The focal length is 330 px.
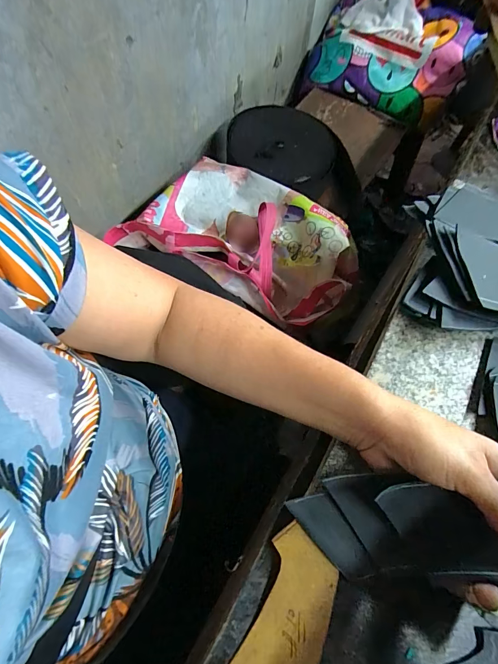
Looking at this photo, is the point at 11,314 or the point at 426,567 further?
the point at 426,567

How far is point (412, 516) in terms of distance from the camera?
220mm

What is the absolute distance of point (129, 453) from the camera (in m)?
0.332

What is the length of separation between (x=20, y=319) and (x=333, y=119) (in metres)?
0.886

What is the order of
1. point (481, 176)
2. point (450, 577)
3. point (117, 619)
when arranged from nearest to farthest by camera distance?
point (450, 577), point (117, 619), point (481, 176)

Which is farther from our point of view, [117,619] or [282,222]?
[282,222]

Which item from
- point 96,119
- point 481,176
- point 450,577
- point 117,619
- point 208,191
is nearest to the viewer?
point 450,577

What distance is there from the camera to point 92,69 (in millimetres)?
474

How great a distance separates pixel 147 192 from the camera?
0.673 m

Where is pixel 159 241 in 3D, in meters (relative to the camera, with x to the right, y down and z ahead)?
(-0.148, -0.145, 0.556)

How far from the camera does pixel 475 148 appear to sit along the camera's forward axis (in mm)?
464

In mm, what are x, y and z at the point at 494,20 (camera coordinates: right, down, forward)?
(318, -402, 461)

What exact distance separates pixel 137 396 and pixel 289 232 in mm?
369

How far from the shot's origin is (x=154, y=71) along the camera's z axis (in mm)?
566

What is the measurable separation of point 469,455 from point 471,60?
0.922 metres

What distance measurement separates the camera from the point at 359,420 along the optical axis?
0.774 ft

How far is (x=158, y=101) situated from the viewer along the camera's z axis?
1.972 feet

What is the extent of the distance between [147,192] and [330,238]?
1.250ft

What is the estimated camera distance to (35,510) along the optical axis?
0.210 meters

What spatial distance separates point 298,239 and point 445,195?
24.1 centimetres

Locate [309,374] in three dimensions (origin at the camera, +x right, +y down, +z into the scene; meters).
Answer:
(0.047, 0.035, 0.255)

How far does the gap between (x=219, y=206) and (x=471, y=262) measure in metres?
0.430

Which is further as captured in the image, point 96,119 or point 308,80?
point 308,80
